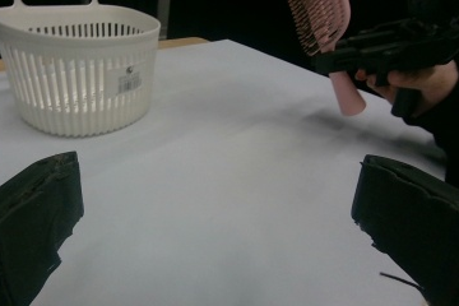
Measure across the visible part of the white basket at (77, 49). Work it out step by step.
Real span ≈ 13.5 cm
Opposite edges: (7, 68), (153, 68)
Span in pixels = 153 - 7 = 146 px
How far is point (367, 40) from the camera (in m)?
0.32
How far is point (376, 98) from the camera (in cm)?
52.6
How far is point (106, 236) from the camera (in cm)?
19.7
